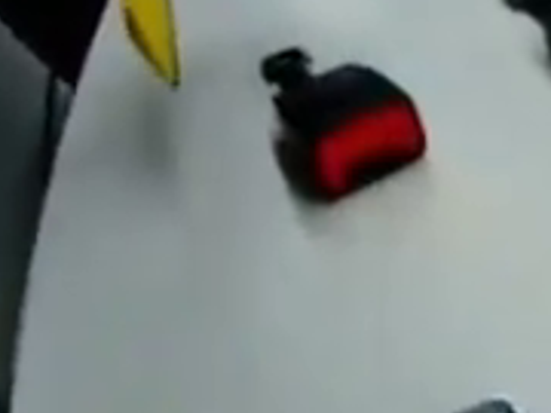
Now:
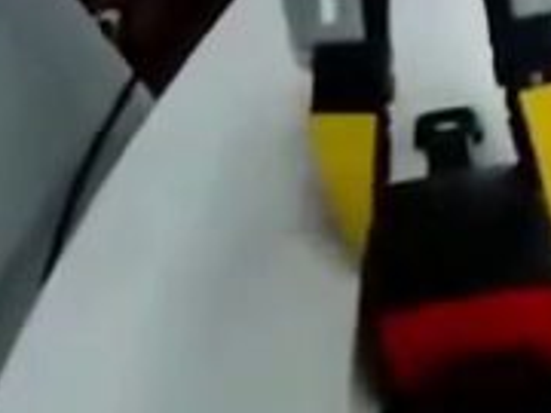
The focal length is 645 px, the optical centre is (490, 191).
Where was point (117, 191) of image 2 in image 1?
[68, 152]
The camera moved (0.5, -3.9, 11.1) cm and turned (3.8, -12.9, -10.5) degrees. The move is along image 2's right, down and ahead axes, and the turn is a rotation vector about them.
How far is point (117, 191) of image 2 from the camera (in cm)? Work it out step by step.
Match in image 1: (68, 152)
Lens distortion: too large to triangulate
Depth by eye ≈ 26.0 cm
